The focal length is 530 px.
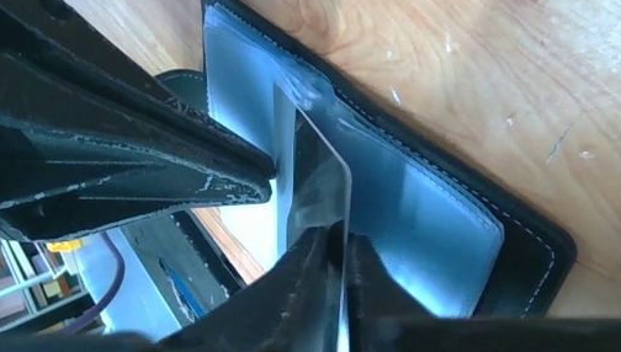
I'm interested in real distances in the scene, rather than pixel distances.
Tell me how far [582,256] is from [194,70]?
172 mm

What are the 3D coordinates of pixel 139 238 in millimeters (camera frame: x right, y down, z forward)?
(-134, 49, 430)

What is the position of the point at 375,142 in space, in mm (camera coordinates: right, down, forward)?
(17, -9, 137)

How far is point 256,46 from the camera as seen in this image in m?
0.173

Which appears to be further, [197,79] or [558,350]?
[197,79]

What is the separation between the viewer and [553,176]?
10.4cm

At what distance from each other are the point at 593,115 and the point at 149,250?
37.9 cm

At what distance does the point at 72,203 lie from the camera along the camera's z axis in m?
0.184

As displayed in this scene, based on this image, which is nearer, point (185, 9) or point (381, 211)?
point (381, 211)

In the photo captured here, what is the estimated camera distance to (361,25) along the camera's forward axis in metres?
0.137

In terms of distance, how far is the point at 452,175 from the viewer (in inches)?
4.79

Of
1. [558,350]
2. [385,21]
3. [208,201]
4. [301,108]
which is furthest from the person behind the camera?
[208,201]

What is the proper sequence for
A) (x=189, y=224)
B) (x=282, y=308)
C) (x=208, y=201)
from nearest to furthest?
(x=282, y=308) → (x=208, y=201) → (x=189, y=224)

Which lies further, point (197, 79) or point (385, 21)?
point (197, 79)

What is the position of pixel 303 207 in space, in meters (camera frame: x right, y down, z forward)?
(-0.002, 0.010, 0.169)

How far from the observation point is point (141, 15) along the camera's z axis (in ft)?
0.885

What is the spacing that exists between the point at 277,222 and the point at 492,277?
0.312 ft

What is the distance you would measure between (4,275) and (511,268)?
493.5 cm

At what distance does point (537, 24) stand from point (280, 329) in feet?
0.236

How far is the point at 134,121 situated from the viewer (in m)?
0.154

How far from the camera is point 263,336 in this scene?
7.8 centimetres

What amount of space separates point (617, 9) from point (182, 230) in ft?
0.989

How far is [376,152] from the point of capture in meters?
0.138
